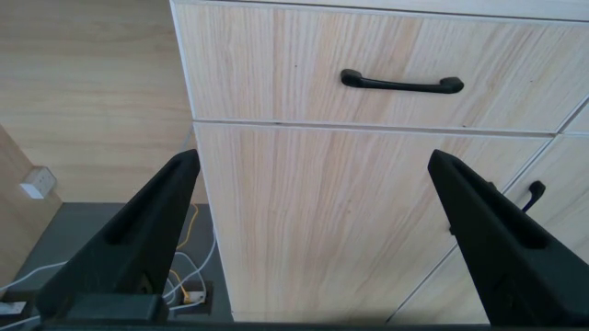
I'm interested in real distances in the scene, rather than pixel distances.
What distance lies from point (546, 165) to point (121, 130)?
3.392ft

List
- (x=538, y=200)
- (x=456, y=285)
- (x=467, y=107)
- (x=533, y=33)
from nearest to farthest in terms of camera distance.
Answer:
(x=533, y=33)
(x=467, y=107)
(x=538, y=200)
(x=456, y=285)

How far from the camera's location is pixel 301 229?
1.650 ft

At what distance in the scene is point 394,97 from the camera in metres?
0.325

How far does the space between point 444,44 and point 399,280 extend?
49.1 cm

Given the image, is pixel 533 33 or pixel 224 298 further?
pixel 224 298

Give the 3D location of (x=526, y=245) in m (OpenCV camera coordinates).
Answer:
(0.065, 0.019, 0.089)

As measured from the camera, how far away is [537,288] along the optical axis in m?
0.075

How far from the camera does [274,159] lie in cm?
38.8

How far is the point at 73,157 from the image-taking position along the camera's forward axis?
41.35 inches

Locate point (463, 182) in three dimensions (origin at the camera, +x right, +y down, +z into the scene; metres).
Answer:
(0.059, 0.002, 0.112)

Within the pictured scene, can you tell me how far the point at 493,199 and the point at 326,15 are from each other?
8.69 inches

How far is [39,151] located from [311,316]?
102.1 cm

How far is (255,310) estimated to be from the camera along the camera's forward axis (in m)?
0.757

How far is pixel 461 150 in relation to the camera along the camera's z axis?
0.382m

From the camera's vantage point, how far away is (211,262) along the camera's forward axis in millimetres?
1065

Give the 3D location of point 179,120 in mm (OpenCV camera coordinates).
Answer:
(-349, -165, 931)

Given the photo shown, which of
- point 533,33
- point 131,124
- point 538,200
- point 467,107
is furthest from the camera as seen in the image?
point 131,124

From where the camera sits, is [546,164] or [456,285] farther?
[456,285]

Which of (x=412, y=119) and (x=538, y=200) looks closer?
(x=412, y=119)

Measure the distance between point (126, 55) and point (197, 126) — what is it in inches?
23.58

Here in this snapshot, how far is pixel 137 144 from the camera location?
1.004 meters

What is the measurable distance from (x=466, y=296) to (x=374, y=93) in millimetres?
589
